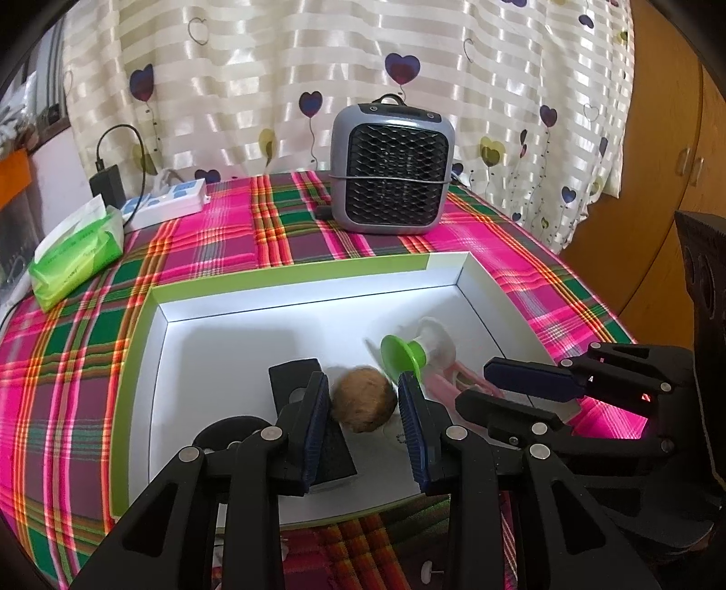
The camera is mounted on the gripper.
Please tell me the depth of the brown walnut near (363, 400) as seen from the camera. Roughly is fine.
Answer:
0.10 metres
depth check: the grey fan heater near (393, 167) beyond the pink clip near (449, 386)?
Answer:
yes
Which lies at the greater depth: the black block near (335, 457) or the white power strip near (168, 201)?
Answer:
the white power strip
